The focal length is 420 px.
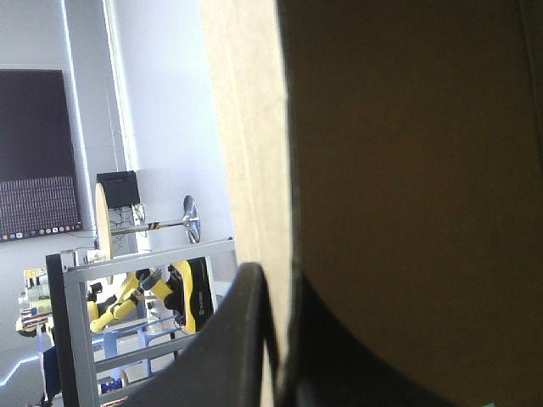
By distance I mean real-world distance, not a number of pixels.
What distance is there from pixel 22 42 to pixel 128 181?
4.685 feet

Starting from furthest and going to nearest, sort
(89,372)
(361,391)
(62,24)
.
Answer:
(62,24), (89,372), (361,391)

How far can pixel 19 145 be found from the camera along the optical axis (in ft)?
11.424

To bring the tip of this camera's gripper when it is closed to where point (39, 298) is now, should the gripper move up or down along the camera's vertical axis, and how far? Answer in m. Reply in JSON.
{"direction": "down", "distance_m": 0.701}

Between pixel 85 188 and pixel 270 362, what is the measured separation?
12.812 ft

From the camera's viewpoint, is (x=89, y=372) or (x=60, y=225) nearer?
(x=89, y=372)

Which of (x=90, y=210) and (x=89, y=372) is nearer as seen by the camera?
(x=89, y=372)

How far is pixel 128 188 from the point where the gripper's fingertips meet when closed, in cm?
383.4

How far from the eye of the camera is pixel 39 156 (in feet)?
11.609

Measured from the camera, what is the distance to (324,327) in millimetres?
82

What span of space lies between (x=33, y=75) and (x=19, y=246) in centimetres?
142.8

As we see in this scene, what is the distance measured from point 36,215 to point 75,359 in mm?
2505

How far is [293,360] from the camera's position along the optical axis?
0.237ft

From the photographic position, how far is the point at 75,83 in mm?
3689

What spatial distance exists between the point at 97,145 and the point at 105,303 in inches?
55.91

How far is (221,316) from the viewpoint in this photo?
0.284ft

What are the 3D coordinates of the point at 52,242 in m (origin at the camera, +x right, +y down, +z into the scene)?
(-1.800, 0.497, 3.533)

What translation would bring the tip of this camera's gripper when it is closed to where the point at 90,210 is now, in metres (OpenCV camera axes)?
(-1.546, 0.213, 3.549)

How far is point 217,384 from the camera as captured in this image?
6.3 centimetres

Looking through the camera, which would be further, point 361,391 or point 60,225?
point 60,225

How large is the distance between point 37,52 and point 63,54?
0.192 m

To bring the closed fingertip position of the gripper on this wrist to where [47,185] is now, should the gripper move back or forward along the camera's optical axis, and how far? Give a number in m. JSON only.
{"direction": "forward", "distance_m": 3.427}

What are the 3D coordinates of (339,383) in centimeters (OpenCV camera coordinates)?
(1.1, 3.0, 6.3)

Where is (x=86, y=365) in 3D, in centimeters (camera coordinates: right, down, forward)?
(-59.3, 59.6, 138.2)

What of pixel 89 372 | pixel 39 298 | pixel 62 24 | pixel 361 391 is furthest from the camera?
pixel 62 24

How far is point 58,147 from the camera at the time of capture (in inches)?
141.79

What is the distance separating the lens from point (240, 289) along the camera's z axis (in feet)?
0.321
